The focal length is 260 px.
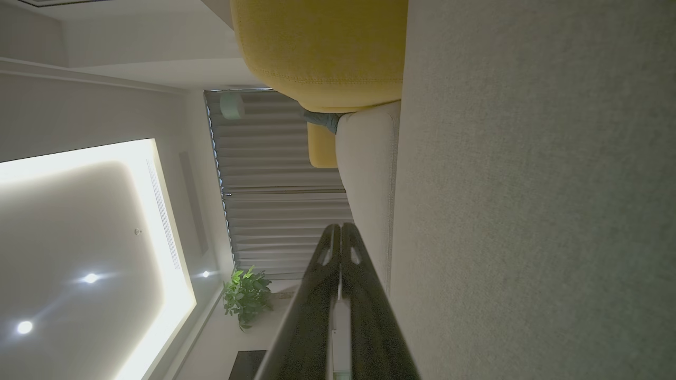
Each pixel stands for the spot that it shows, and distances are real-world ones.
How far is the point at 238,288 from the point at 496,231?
3.930 meters

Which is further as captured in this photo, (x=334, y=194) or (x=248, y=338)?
(x=334, y=194)

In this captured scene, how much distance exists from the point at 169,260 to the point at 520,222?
13.406 feet

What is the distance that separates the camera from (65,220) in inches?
78.29

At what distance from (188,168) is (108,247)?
1.577 meters

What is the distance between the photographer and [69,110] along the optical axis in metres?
1.903

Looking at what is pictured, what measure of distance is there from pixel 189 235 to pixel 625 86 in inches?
168.25

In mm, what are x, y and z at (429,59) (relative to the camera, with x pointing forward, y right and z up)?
(269, 96, 159)

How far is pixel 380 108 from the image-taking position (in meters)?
0.748

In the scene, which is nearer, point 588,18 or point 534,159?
point 588,18

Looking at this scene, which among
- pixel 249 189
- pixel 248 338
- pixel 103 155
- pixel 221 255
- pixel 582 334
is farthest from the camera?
pixel 221 255

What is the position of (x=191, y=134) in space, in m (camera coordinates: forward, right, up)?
(3.673, -2.082, 1.090)

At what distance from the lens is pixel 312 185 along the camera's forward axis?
13.186 feet

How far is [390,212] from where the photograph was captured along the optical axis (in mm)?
671

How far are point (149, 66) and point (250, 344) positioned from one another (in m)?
3.104

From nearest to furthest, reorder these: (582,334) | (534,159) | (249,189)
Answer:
(582,334)
(534,159)
(249,189)

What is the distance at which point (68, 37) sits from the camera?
5.146 ft

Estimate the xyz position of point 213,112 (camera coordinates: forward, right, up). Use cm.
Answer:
(360.6, -174.0, 138.6)

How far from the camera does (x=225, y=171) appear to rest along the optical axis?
3907 millimetres

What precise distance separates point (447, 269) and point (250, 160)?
3968 mm

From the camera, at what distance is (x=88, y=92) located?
206.9cm

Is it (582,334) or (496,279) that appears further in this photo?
(496,279)

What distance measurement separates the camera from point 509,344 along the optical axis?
0.551ft
